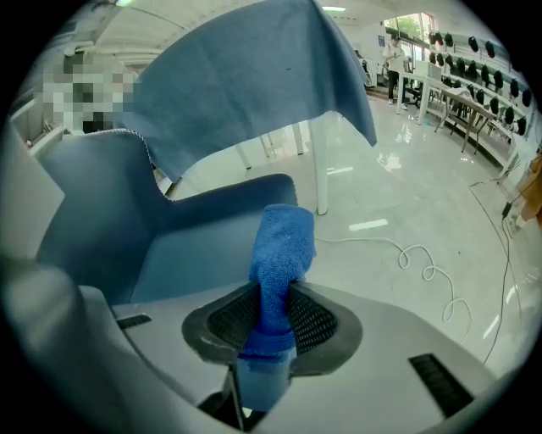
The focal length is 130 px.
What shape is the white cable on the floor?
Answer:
It is wavy, with loose coils along its length.
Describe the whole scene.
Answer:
A gripper holds a bright blue cloth in front of a blue chair in a bright indoor room. A table draped with a blue cover stands behind the chair, and a white cable lies on the shiny pale floor. In the background there are more tables, a person, and rows of dark items along the right wall.
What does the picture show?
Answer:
A gripper holding a blue cloth near a blue chair and a covered table in a bright room.
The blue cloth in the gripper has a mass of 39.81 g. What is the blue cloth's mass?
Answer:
39.81 g
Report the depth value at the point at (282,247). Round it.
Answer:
11 cm
